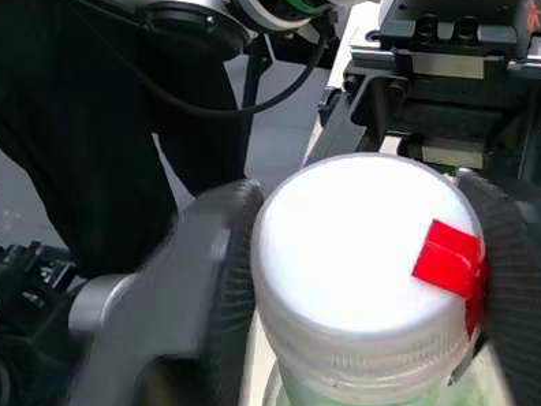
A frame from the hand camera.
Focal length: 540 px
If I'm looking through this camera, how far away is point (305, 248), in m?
0.083 metres
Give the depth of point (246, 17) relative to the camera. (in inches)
11.3 inches
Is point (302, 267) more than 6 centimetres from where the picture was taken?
yes
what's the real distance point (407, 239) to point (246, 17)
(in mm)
235 millimetres
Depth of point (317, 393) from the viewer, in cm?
9.4 centimetres
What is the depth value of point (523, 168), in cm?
12.6 centimetres
